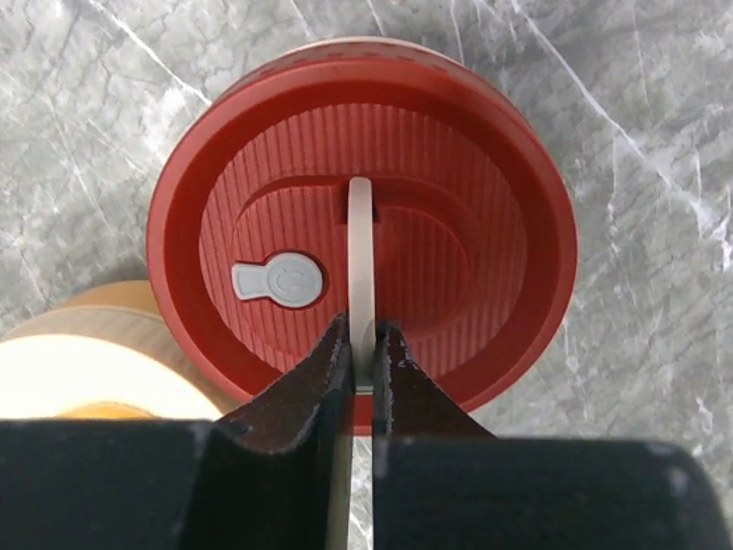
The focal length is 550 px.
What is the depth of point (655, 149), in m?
0.209
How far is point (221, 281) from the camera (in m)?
0.163
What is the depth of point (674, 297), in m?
0.226
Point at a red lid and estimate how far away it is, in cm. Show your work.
Position in the image: (473, 228)
Edge pixels: (149, 213), (574, 232)
Size in the image = √((574 - 149)² + (232 - 213)²) = 425 px
Physical size ≈ 11.6 cm
Depth = focal length · physical size / size in the image = 550 · 11.6 / 425 = 15.0 cm
